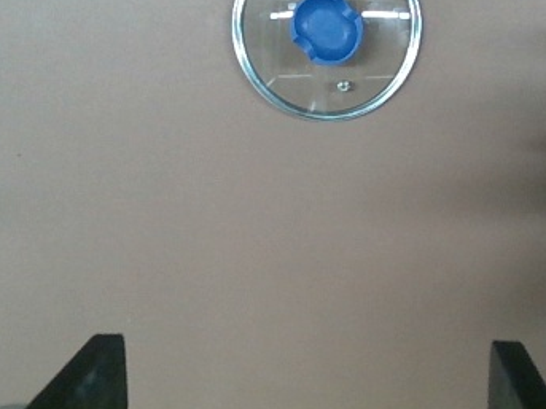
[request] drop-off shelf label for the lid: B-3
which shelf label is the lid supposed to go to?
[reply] B-3
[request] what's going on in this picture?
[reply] a round glass lid with a blue knob lies near the top of a plain beige-grey surface, with two dark gripper fingers at the bottom corners.
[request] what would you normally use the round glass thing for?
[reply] covering a pot or pan
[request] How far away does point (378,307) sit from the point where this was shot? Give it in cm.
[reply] 63.9 cm.
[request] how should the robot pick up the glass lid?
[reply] grip it gently by the knob in the middle and lift it straight up so the glass doesn't get knocked.
